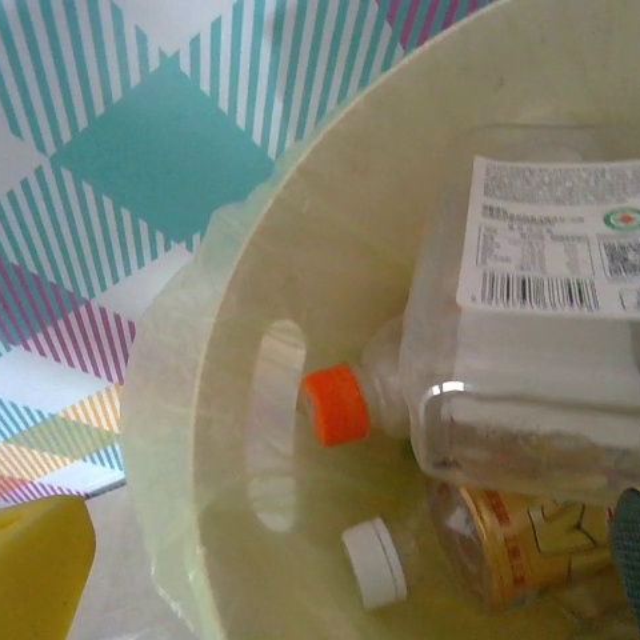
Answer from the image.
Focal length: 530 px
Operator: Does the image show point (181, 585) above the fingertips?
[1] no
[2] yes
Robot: 1
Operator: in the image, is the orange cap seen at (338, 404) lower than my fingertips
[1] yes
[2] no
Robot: 2
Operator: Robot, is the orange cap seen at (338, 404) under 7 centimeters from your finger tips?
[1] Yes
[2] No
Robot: 2
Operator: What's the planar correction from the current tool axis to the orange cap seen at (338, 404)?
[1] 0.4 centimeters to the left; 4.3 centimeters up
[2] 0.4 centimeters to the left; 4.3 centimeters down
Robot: 2
